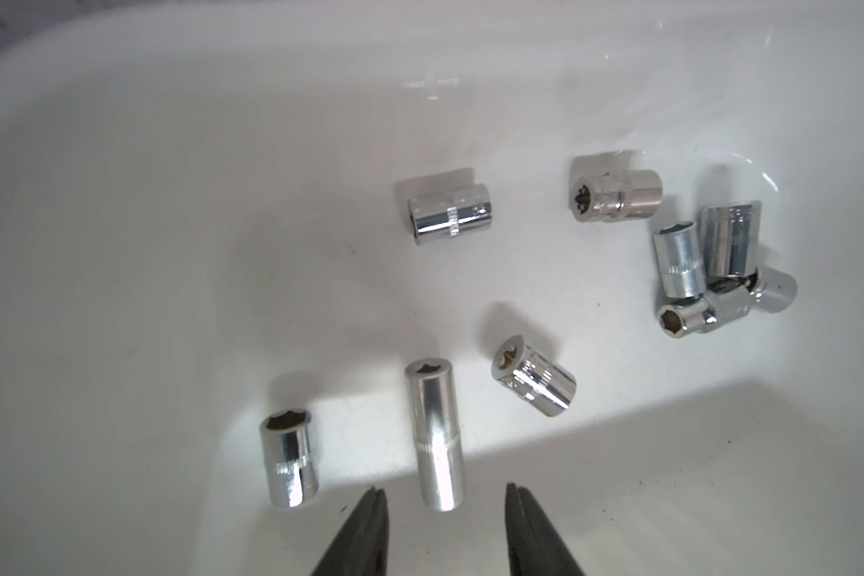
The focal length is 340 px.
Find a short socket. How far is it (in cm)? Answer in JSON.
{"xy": [523, 369], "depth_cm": 11.4}
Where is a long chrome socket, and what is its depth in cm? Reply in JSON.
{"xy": [429, 373], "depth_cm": 11.3}
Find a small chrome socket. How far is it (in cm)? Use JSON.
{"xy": [446, 214], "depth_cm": 10.4}
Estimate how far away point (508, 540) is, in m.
0.09
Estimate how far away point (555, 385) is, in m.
0.12
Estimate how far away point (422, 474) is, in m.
0.12
